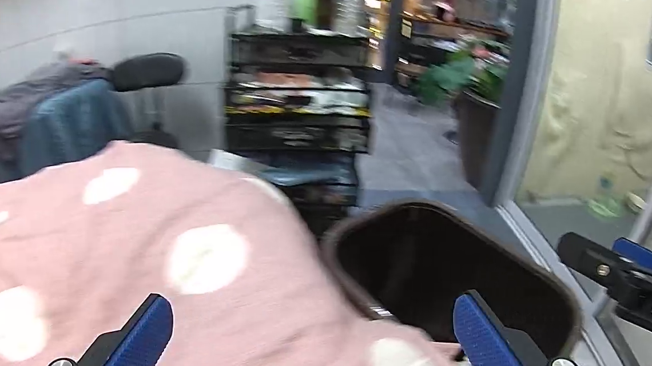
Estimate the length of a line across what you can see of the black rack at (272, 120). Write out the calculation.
Real size ≈ 31.7 cm
Opposite edges: (225, 118), (370, 124)
Size in the image = √((370 - 225)² + (124 - 118)²) = 145 px
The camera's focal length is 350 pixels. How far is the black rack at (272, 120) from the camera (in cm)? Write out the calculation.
Distance from the camera = focal length × real size / size in the image = 350 × 31.7 / 145 = 76.5 cm
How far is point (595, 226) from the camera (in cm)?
141.9
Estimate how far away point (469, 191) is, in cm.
186.4
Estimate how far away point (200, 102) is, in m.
1.339
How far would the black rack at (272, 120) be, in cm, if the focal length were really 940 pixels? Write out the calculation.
Distance from the camera = focal length × real size / size in the image = 940 × 31.7 / 145 = 205.5 cm
